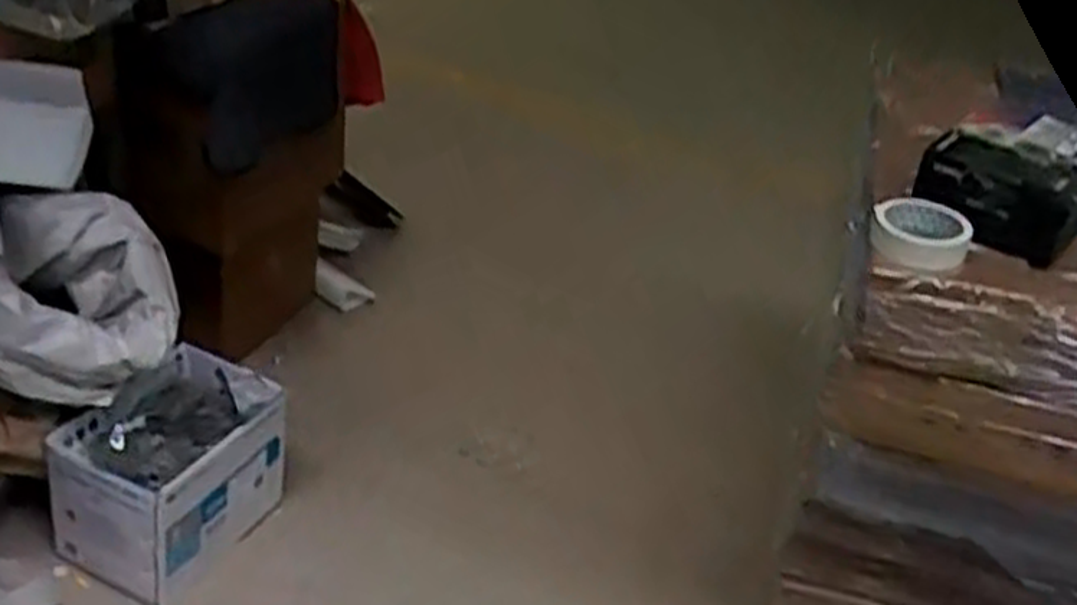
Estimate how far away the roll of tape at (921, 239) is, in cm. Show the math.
Edges: (869, 234), (973, 233)
Actual size: about 10.9 cm
Apparent size = sqrt((973 - 869)^2 + (234 - 233)^2) = 104 px
Focal length: about 1110 px
Depth = focal length * actual size / apparent size = 1110 * 10.9 / 104 = 116.3 cm
